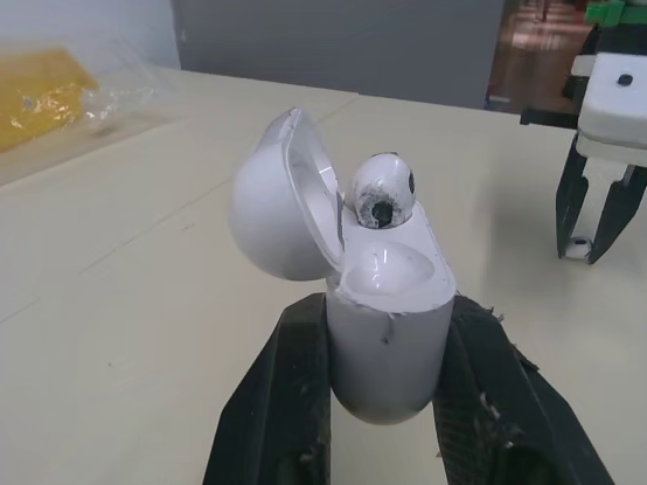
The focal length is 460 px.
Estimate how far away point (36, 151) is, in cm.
42.6
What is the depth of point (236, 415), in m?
0.063
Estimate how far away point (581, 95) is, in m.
0.223
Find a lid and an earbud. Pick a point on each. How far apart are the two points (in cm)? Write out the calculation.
Lid: at (286, 201), depth ≈ 6.8 cm
Earbud: at (382, 189), depth ≈ 7.8 cm
Gap in the image plane ≈ 1.5 cm
Depth gap = 7.8 - 6.8 = 1.0 cm
Total distance = √(gap in the image plane² + depth gap²) = √(1.5² + 1.0²) = 1.8 cm
